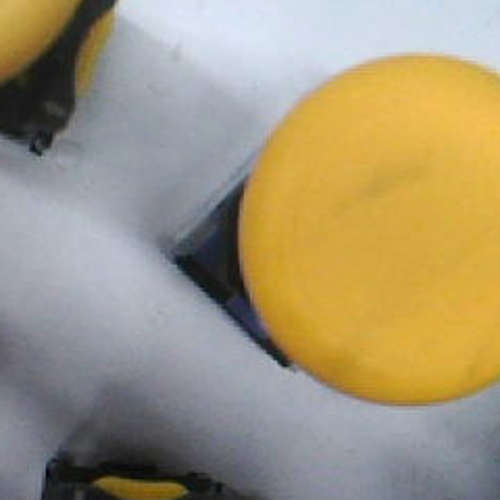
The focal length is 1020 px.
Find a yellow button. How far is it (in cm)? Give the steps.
Pixel: (411, 238)
Opposite edges: (412, 57), (412, 403)
Apparent size = 403 - 57 = 346 px
True size ≈ 3.8 cm
Distance = focal length * true size / apparent size = 1020 * 3.8 / 346 = 11.2 cm
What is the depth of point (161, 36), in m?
0.177
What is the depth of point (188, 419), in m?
0.186
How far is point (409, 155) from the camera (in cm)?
11.1
